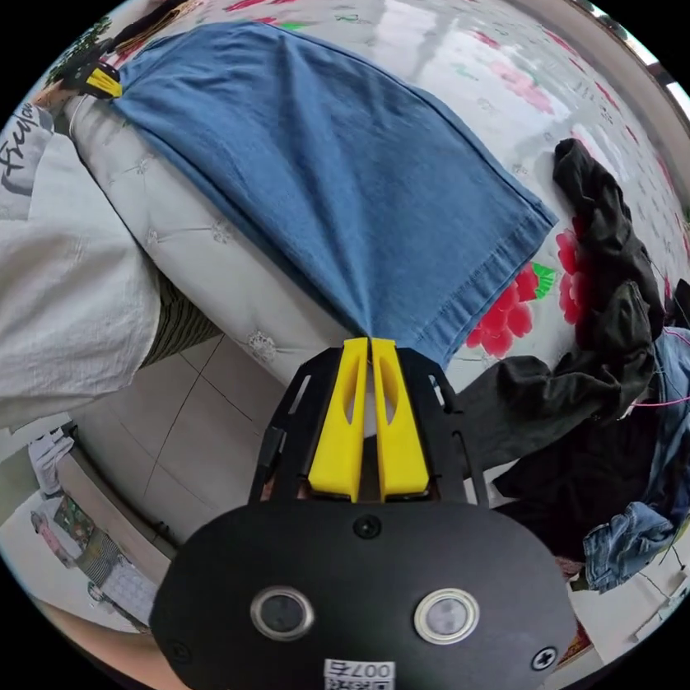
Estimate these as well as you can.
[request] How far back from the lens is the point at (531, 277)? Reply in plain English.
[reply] The distance between the lens and the point at (531, 277) is 19.4 centimetres.
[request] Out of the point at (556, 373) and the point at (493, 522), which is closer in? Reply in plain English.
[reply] Between the point at (556, 373) and the point at (493, 522), the one more in the foreground is the point at (493, 522).
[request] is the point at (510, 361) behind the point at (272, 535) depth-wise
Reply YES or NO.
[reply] YES
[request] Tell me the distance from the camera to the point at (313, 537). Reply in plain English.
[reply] Seen from the camera, the point at (313, 537) lies at a depth of 4.2 centimetres.
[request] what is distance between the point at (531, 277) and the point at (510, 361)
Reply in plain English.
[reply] The segment joining the point at (531, 277) and the point at (510, 361) has a length of 9.6 centimetres.
